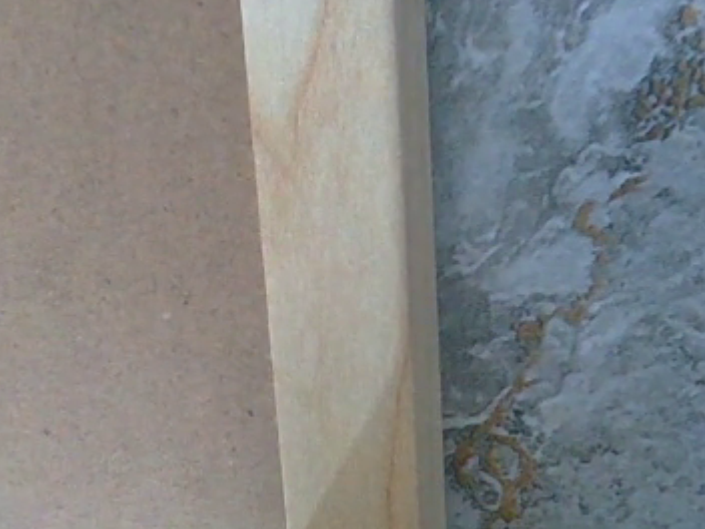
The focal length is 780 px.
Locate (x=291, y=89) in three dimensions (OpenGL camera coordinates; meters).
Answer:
(-0.006, 0.017, -0.080)

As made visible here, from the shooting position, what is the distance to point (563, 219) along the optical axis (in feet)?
0.281

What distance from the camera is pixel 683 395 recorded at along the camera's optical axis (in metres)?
0.084

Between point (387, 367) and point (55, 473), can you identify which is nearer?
point (387, 367)

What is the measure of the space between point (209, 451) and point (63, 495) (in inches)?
0.97

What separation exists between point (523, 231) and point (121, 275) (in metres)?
0.051

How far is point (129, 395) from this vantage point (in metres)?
0.103

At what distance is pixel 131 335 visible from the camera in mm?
102

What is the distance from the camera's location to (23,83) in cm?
10.1

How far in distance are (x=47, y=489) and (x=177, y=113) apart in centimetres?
5.6

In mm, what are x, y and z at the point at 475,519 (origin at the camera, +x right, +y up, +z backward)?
(15, -31, -93)

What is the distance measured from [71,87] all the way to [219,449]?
49 millimetres

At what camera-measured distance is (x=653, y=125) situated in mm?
82

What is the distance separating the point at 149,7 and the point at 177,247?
2.8 centimetres

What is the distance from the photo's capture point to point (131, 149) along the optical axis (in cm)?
9.8

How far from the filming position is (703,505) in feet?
0.278

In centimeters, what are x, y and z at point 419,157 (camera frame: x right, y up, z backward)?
(0.7, 1.1, -8.4)

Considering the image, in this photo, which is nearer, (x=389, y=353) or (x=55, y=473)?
(x=389, y=353)

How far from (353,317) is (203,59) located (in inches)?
1.46

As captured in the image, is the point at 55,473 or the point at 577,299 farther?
the point at 55,473

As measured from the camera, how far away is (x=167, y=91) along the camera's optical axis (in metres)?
0.096
